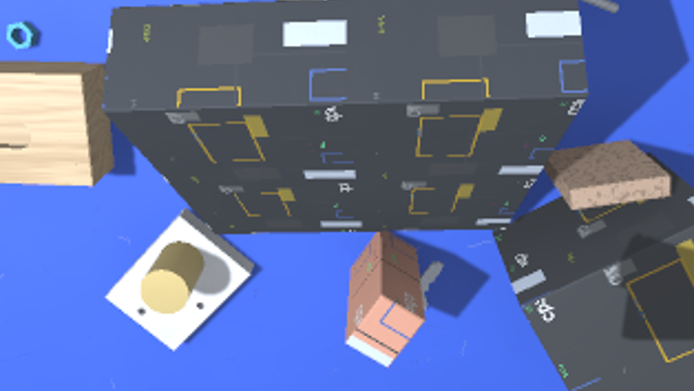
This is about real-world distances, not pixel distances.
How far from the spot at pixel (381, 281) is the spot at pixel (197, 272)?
10.9 centimetres
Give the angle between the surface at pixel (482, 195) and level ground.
52 deg
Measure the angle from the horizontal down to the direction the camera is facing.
69 deg
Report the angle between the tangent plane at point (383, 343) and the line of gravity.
90 deg
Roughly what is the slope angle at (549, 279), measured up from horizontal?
89 deg
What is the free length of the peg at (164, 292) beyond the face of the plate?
3.6 centimetres
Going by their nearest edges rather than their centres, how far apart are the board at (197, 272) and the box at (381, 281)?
5.7 centimetres
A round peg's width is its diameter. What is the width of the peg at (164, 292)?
2.6 centimetres
